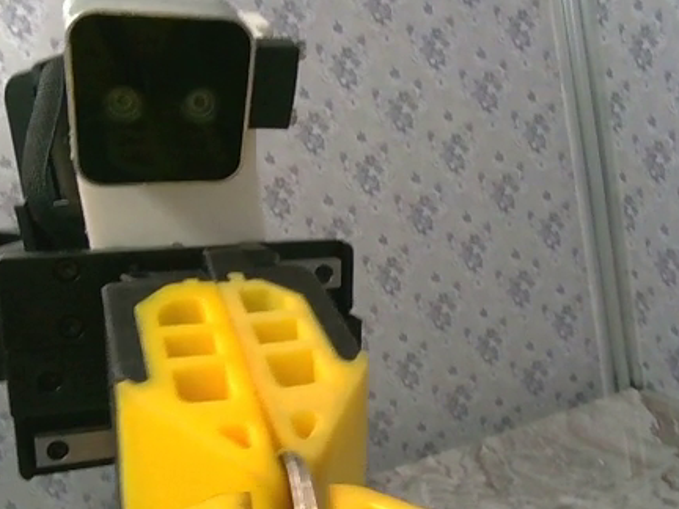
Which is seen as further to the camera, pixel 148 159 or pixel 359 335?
pixel 359 335

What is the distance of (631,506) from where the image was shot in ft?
1.98

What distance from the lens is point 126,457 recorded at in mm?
109

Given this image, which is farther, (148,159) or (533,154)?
(533,154)

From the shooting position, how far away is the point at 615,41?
77.7 cm

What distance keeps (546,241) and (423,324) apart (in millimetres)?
202

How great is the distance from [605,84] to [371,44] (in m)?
0.30

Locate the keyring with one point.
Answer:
(299, 501)

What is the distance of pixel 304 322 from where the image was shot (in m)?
0.14

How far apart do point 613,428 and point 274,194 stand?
49.3 centimetres

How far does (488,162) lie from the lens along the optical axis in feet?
2.67

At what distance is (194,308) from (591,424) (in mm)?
744

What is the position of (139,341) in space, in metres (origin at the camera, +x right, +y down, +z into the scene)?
(-0.041, 0.018, 0.121)

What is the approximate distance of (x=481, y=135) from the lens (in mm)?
808

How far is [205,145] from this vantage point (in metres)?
0.16

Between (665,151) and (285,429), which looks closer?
(285,429)

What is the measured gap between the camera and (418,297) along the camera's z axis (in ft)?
2.64

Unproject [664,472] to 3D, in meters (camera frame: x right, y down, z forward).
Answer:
(0.333, 0.225, 0.649)
